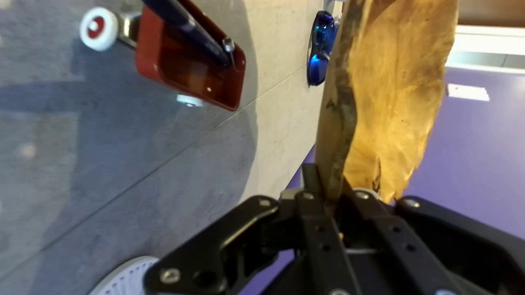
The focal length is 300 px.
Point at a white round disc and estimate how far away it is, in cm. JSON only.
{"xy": [99, 23], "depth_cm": 15.0}
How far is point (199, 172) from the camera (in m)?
0.285
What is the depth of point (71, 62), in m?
0.152
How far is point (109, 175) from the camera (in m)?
0.188
